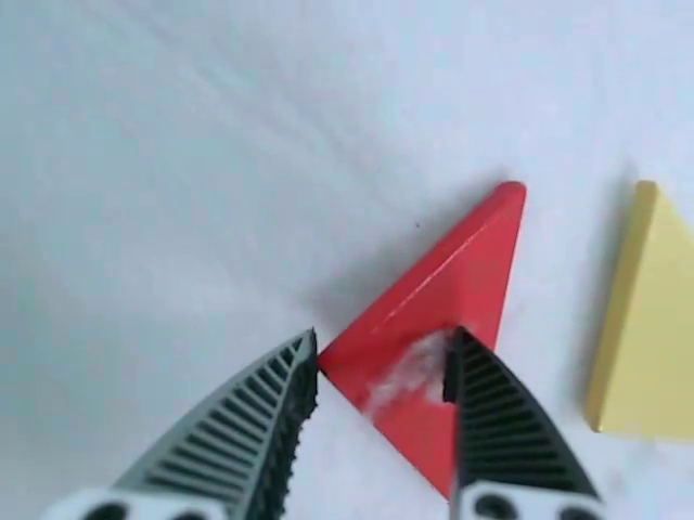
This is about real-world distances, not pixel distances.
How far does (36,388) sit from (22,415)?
0.40 inches

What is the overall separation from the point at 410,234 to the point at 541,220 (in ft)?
0.10

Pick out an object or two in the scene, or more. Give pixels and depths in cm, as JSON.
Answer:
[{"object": "yellow triangle", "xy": [652, 325], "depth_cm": 11.5}]

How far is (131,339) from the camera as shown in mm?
124

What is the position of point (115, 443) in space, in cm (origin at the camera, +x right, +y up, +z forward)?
(-5.9, -5.1, 13.4)

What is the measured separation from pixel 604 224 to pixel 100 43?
0.12 m

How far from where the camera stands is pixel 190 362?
12.6 cm

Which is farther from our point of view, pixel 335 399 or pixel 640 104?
pixel 335 399

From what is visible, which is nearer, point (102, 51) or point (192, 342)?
point (102, 51)

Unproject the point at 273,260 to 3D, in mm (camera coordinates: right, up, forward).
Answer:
(-15, -2, 117)

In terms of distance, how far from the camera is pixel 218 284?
119 millimetres

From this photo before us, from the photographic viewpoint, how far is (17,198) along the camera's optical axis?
0.11m

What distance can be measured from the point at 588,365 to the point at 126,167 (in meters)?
0.12

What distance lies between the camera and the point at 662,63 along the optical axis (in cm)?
10.3

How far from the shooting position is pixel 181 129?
0.354 feet

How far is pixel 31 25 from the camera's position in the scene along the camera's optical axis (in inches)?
3.98

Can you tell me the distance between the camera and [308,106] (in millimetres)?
108
